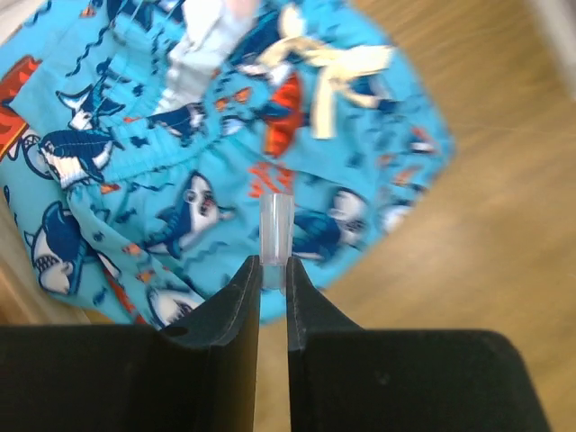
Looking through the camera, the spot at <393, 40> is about 11.4 inches away.
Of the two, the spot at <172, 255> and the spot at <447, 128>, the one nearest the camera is the spot at <172, 255>.
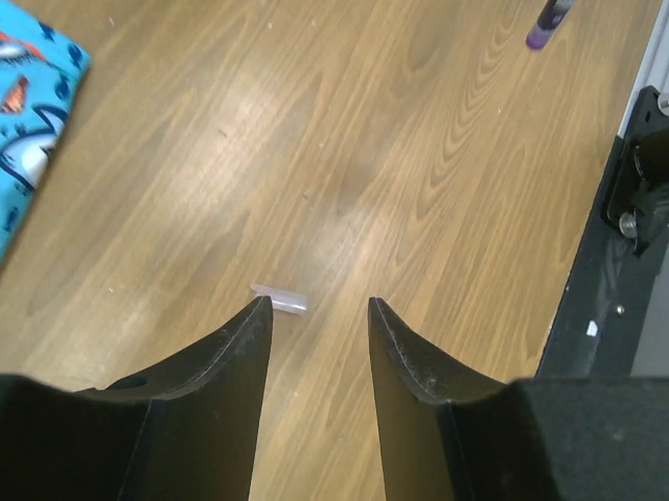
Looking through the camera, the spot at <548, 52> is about 17.6 inches away.
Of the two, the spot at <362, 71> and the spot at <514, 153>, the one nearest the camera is the spot at <362, 71>.
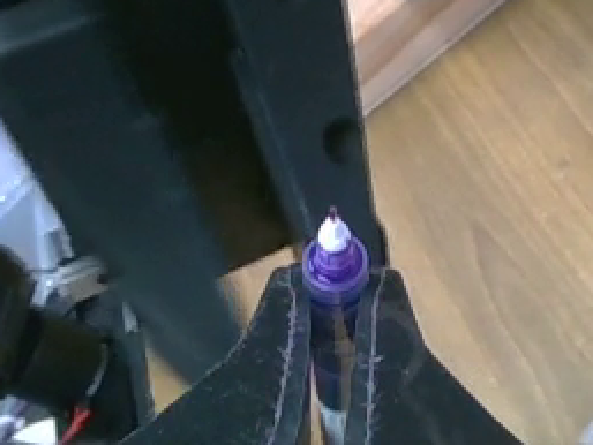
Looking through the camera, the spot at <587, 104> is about 18.5 inches away.
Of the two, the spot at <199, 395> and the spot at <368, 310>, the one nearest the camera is the spot at <199, 395>.
